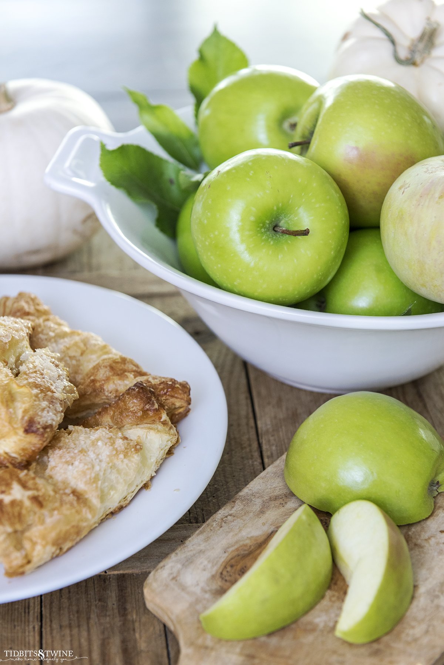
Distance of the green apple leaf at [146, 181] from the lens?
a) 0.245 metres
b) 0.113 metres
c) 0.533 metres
c
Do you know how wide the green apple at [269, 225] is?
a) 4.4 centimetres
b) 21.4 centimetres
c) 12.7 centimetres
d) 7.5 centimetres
d
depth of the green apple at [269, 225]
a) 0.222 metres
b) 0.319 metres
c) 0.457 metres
c
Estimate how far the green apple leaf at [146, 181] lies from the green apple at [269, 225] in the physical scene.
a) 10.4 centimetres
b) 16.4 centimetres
a
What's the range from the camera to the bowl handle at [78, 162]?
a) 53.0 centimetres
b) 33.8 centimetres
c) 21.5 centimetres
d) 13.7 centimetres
a
